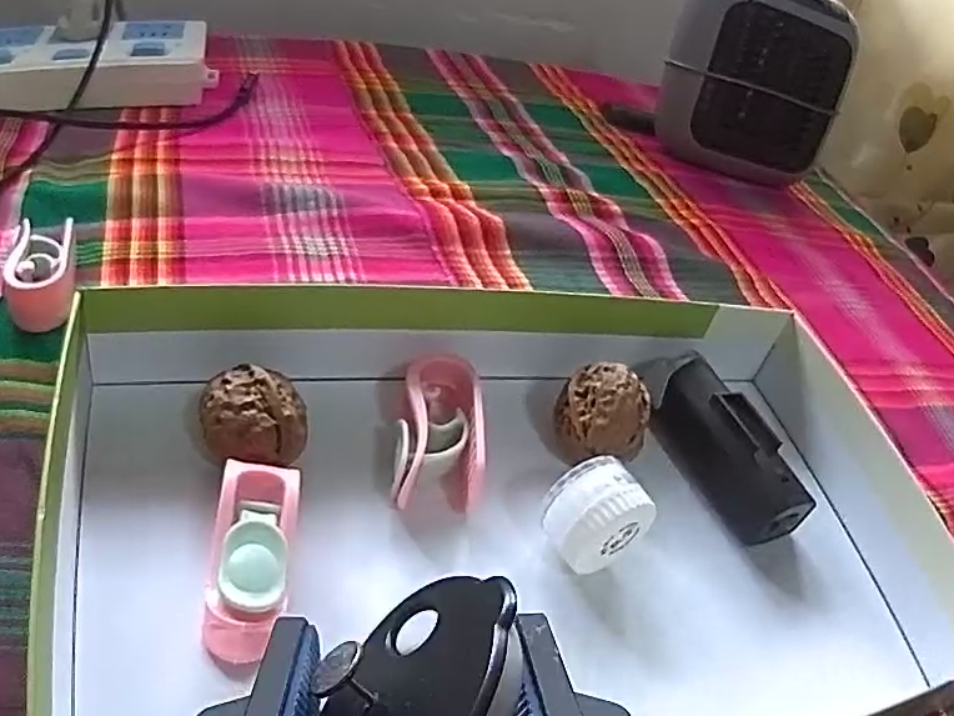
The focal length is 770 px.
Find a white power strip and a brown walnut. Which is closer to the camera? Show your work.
White power strip: pixel (71, 60), depth ≈ 32.4 cm
Brown walnut: pixel (251, 415), depth ≈ 18.6 cm
Comparison: 18.6 < 32.4
Closer to the camera: brown walnut
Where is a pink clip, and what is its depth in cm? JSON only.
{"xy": [442, 436], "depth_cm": 20.8}
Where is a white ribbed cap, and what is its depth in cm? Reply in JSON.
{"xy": [596, 516], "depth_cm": 18.3}
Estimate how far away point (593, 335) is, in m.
0.24
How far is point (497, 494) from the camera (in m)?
0.21
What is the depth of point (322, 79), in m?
0.41
